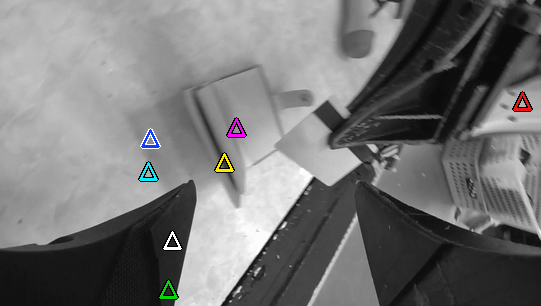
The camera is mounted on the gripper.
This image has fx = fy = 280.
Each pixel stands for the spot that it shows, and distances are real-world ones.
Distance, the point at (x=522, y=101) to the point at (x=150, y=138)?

46.7 cm

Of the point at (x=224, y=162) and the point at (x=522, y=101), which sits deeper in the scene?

The point at (x=522, y=101)

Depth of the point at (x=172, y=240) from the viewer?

11.4 cm

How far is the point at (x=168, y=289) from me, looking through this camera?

11.0 cm

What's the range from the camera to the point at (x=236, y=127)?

29.5 cm

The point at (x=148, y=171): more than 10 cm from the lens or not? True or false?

True

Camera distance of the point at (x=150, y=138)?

24.4 cm

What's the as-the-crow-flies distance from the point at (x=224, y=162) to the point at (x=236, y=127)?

7.3 cm

